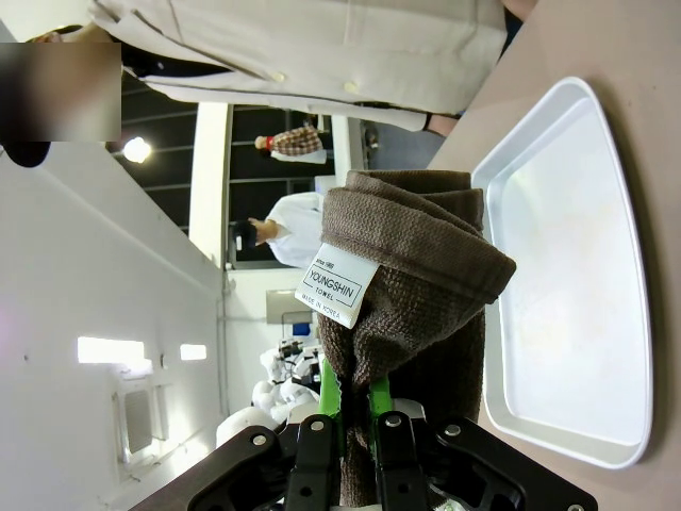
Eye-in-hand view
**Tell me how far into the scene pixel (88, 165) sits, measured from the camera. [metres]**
approx. 2.30 metres

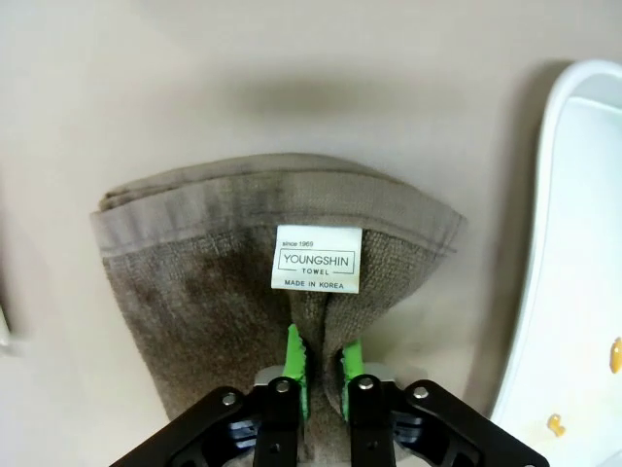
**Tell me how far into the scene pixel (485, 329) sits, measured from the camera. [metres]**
approx. 0.17 metres

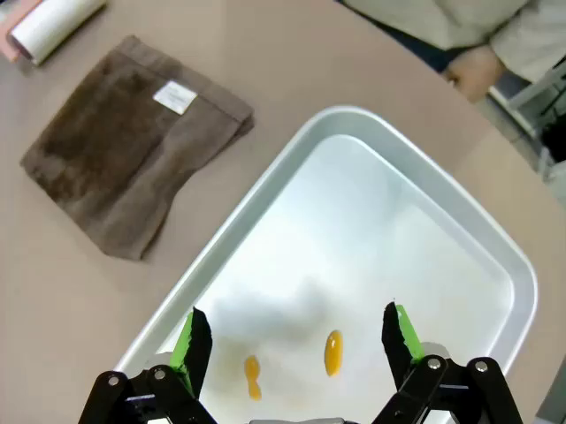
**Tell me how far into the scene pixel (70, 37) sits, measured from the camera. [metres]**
approx. 0.26 metres

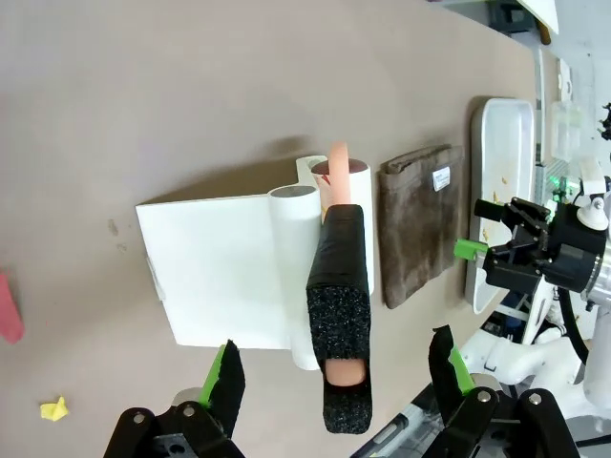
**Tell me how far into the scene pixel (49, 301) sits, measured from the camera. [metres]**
approx. 0.17 metres

